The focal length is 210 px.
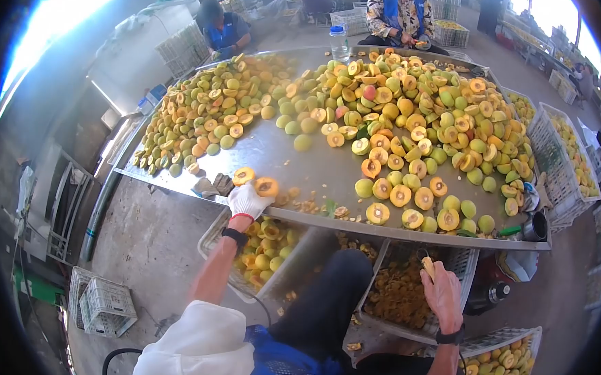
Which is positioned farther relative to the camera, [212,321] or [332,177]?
[332,177]

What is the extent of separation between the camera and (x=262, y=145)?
80.4 centimetres

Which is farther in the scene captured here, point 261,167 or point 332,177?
point 261,167

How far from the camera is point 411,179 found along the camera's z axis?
555 mm

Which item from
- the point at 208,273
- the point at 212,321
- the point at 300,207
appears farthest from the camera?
the point at 300,207

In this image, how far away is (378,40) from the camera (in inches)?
43.83

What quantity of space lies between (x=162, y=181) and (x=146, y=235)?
73.6cm

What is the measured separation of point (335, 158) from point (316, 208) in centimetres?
19.0

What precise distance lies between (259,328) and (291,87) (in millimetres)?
933

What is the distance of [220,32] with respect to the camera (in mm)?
1398

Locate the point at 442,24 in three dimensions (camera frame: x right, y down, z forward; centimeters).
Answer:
(212.4, -248.8, 188.6)

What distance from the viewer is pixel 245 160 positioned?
2.587 ft

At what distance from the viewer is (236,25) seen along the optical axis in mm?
1313

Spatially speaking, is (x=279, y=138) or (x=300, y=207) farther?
(x=279, y=138)

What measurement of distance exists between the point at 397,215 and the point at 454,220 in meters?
0.176

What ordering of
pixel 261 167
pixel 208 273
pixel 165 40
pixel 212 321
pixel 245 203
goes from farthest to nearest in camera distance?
pixel 165 40 → pixel 261 167 → pixel 245 203 → pixel 208 273 → pixel 212 321

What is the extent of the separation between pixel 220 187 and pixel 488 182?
37.47 inches

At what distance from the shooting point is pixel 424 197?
52.6 cm

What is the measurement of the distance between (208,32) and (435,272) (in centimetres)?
238.7

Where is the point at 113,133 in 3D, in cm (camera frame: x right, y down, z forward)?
(-351.7, -99.0, 264.4)

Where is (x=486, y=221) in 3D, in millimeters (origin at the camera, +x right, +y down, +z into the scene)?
(575, 109, 452)

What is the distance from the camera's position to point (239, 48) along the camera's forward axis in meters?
1.440

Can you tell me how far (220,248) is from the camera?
43.6 cm
